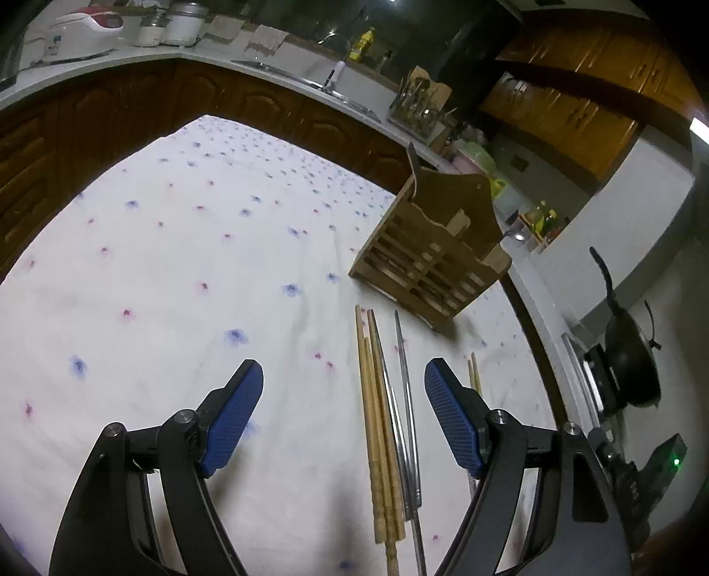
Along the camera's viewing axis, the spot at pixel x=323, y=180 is 18 in out.
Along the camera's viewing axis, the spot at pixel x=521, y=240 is 39 in out.
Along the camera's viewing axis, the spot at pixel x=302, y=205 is 15 in out.
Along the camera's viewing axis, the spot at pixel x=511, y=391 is 14 in out.
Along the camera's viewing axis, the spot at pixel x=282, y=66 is 48 in out.
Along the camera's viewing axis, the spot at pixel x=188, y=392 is 6 in out.
